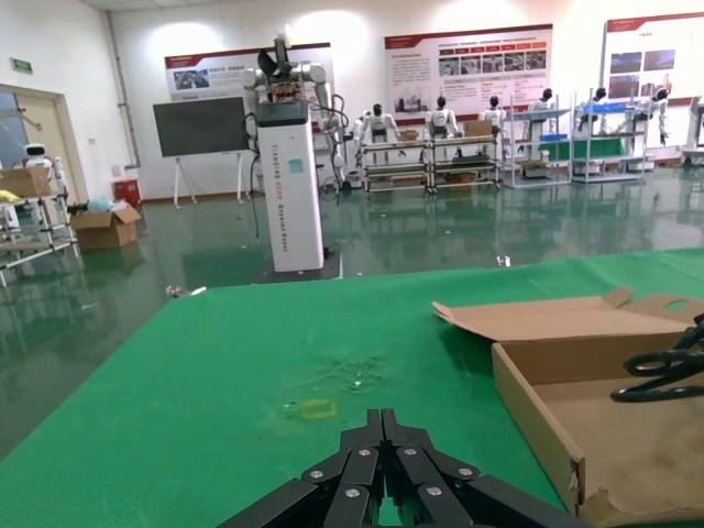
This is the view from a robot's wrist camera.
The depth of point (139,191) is 22.2 feet.
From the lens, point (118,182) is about 21.1 feet away.
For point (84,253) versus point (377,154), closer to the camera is point (84,253).
